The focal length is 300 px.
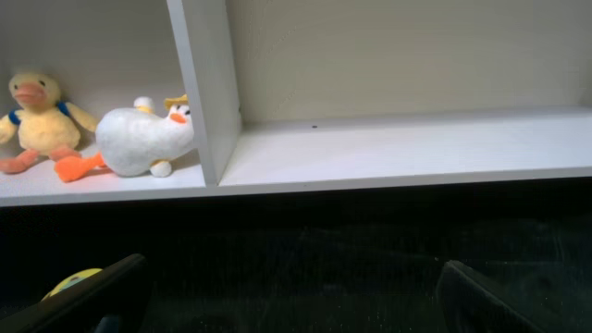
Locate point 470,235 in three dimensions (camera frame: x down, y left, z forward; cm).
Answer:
(7.6, -20.2, 34.6)

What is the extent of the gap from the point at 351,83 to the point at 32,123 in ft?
1.435

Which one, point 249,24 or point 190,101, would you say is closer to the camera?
point 190,101

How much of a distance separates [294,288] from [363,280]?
7.0 cm

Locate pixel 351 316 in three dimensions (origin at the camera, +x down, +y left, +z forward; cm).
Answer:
(13.2, -5.1, 27.0)

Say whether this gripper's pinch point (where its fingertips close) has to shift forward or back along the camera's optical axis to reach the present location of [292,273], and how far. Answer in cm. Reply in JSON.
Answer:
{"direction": "forward", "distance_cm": 22.1}

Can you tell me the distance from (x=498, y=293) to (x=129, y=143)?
0.334 m

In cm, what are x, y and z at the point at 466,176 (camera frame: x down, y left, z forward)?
(0.7, -18.0, 31.6)

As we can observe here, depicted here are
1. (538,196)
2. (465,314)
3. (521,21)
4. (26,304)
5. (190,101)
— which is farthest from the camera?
(521,21)

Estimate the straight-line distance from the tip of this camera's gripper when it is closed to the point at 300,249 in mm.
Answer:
259

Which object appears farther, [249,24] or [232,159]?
[249,24]

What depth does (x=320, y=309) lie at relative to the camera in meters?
0.279

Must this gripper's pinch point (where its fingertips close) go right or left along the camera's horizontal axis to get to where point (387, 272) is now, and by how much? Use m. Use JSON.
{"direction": "right", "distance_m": 0.095}

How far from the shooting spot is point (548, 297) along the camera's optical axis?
26.9 cm

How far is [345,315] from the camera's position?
272 mm

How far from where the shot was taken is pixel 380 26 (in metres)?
0.426

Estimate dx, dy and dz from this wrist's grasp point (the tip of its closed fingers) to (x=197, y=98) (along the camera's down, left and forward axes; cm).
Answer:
(-9.6, 9.0, 18.1)

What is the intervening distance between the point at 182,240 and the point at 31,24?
35.2 cm

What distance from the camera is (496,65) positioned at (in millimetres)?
455

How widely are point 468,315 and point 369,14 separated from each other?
427 millimetres

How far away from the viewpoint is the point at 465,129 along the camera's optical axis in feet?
1.376

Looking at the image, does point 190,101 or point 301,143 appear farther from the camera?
point 301,143

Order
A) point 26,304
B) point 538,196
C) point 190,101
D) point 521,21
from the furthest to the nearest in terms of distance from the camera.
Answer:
point 521,21
point 538,196
point 26,304
point 190,101

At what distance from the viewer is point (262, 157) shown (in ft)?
1.218

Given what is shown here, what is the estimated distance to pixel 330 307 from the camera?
281 mm

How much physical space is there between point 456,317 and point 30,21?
56.0 cm

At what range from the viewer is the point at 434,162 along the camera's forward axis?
0.337m
